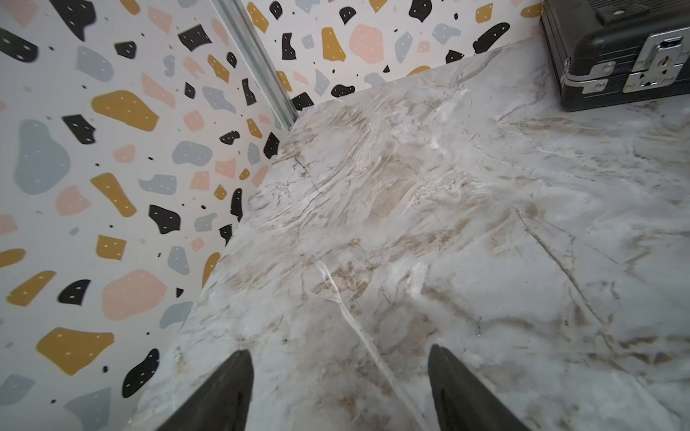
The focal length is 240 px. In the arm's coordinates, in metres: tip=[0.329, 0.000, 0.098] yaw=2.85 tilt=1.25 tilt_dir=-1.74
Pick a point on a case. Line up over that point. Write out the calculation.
Case: pixel (619, 43)
Spot straight below the gripper: (390, 401)
Gap right in the picture ≈ 0.219 m
Gap up in the picture ≈ 0.189 m
Picture right, in the arm's axes = (cos(yaw), sin(yaw)) = (cos(2.85), sin(2.85)) = (-0.958, 0.287)
Picture up, in the arm's axes = (-sin(yaw), cos(yaw)) = (-0.287, -0.958)
Move = gap right × picture right + gap up × picture up = 0.219 × (-0.958, 0.287) + 0.189 × (-0.287, -0.958) = (-0.264, -0.118) m
Target = tip + move = (0.329, 0.000) + (-0.264, -0.118) = (0.065, -0.118) m
Distance to move = √((-0.264)² + (-0.118)²) = 0.289 m
Lined up to begin with (within 0.02 m)? 0.289 ≥ 0.02, so no
